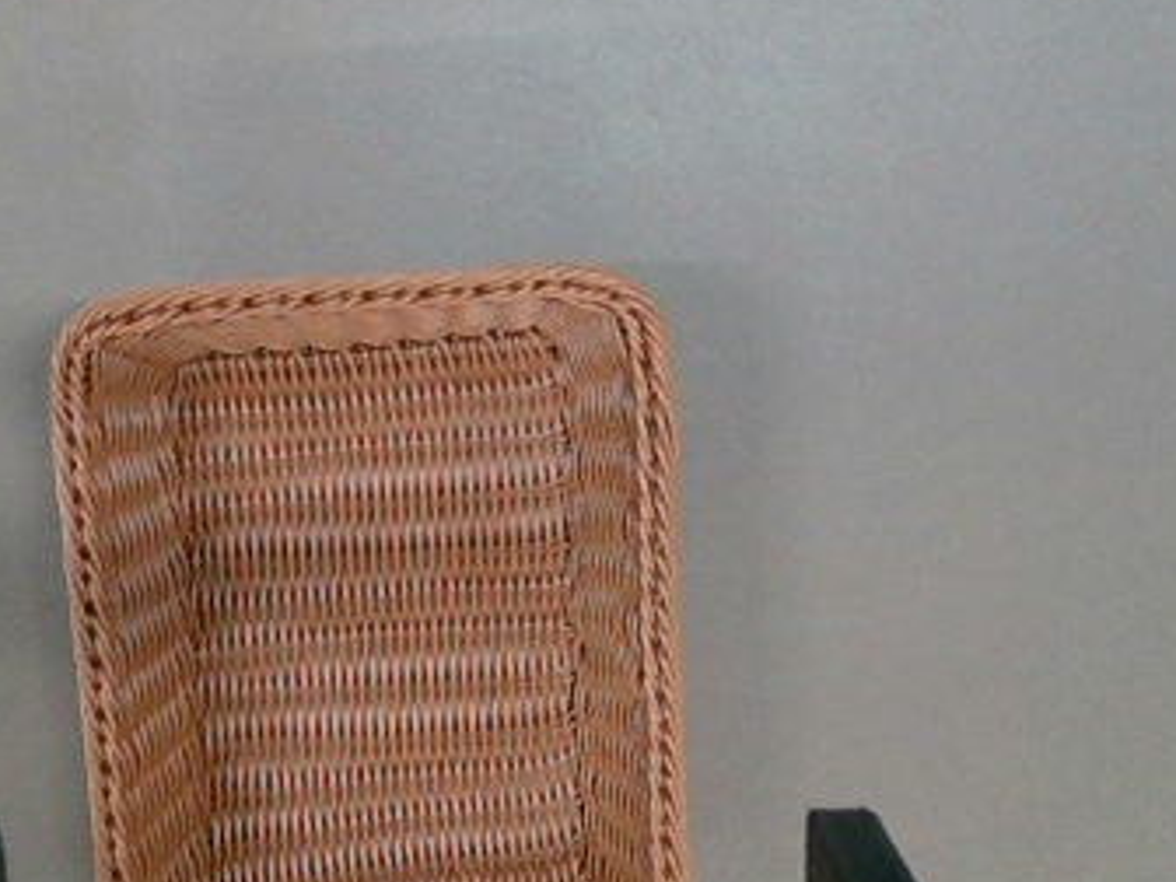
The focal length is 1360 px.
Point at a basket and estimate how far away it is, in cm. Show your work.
Position in the image: (369, 516)
Edge pixels: (83, 693), (677, 660)
Size in the image = √((677 − 83)² + (693 − 660)²) = 595 px
Physical size ≈ 24.4 cm
Depth = focal length × physical size ÷ size in the image = 1360 × 24.4 ÷ 595 = 55.8 cm
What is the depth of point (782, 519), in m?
0.610
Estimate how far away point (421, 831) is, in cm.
62.1
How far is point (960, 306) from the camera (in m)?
0.600
